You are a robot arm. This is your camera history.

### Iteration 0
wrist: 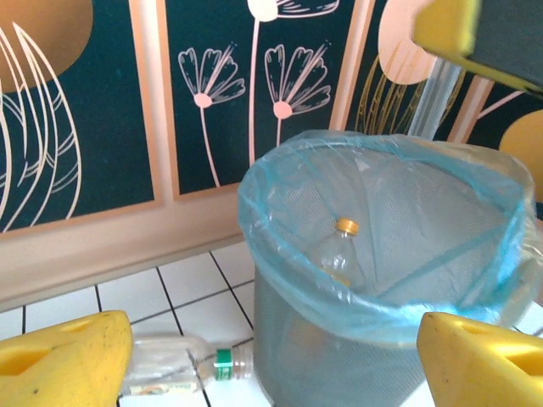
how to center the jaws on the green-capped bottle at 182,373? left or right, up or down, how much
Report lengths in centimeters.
Just 11.5cm to the left and 31.4cm down.

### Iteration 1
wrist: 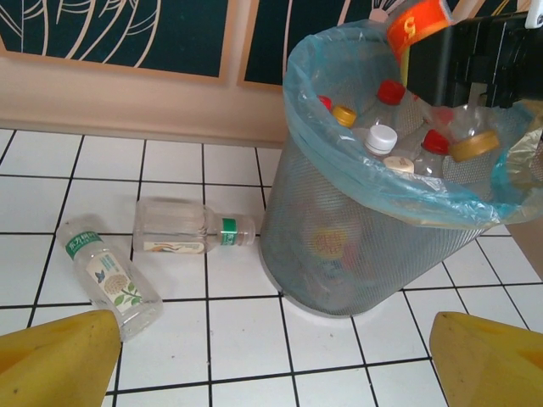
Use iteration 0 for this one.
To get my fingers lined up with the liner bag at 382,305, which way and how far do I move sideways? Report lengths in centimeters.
7.0cm to the right, roughly.
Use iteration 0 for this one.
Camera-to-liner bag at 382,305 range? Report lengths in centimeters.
I'd say 21.5cm.
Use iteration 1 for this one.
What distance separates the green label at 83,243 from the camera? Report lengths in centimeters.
39.8cm, roughly.
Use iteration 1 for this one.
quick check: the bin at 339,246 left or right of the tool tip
I'm going with right.
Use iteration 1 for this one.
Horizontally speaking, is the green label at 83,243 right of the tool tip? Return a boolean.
False
